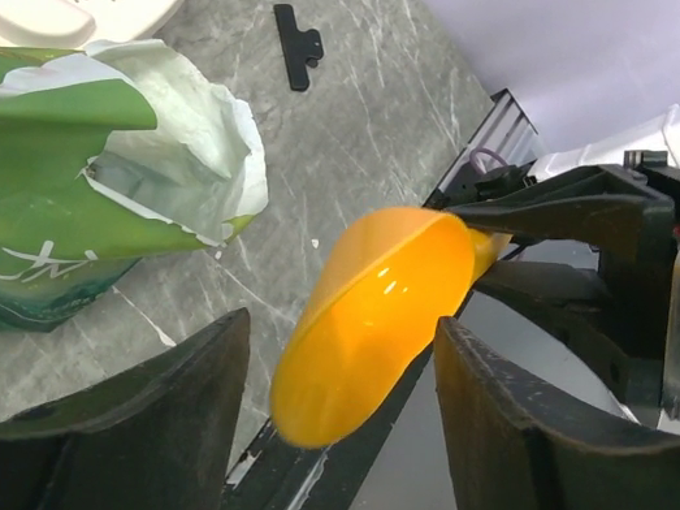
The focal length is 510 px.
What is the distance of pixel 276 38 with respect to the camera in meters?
0.562

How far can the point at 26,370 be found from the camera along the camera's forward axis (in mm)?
363

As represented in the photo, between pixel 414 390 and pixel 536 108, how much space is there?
514 millimetres

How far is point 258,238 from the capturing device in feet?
1.617

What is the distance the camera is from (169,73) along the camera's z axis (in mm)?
249

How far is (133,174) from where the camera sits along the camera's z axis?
31.6cm

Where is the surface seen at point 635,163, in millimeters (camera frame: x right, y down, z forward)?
(129, -40, 216)

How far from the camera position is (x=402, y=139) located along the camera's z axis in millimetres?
645

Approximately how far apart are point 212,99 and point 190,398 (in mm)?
193

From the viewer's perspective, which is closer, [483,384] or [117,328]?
[483,384]

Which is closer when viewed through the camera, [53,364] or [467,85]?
[53,364]

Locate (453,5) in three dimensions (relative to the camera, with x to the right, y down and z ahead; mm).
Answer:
(171, -376, 763)

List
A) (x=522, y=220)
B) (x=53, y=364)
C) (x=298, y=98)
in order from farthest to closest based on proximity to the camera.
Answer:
(x=298, y=98), (x=53, y=364), (x=522, y=220)

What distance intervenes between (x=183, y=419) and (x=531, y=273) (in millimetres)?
186

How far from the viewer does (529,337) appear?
2.292ft

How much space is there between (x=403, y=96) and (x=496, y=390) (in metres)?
0.625

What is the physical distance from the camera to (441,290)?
0.206 metres

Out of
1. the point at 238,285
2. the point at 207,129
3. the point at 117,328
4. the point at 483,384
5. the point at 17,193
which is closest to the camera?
the point at 483,384

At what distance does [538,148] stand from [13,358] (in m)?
0.771

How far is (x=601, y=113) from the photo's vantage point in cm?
75.6

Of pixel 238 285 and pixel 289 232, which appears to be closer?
pixel 238 285

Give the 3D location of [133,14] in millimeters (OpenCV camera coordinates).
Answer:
(-139, -162, 350)

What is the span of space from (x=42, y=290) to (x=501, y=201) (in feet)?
0.730
